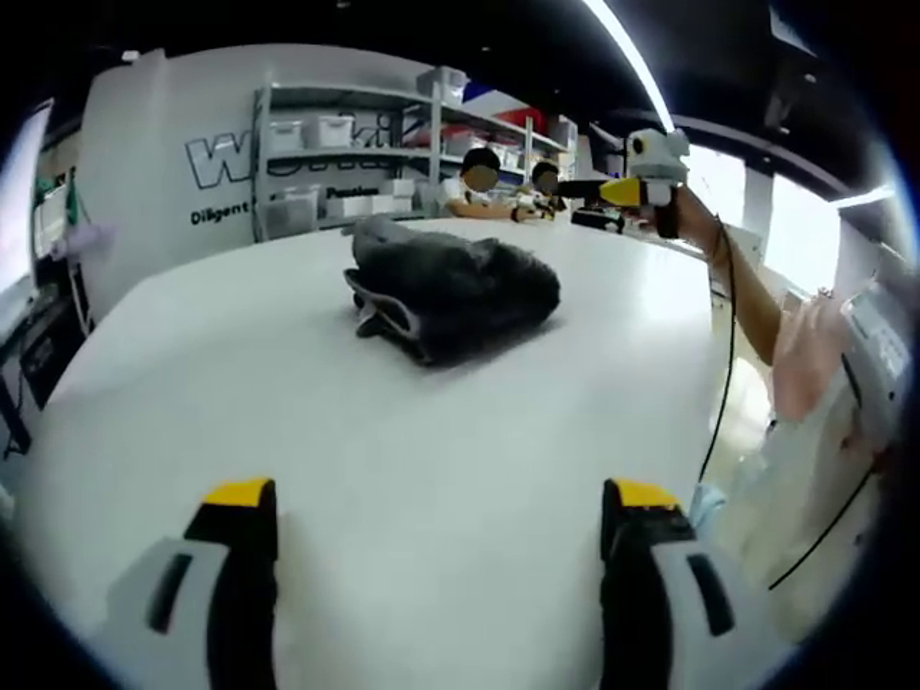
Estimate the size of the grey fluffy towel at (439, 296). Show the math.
Actual size ≈ 20.3 cm
Edges: (347, 279), (544, 317)
Size in the image = √((544 - 347)² + (317 - 279)²) = 201 px
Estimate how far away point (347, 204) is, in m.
2.099
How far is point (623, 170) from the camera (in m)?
1.692
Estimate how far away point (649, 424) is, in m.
0.175
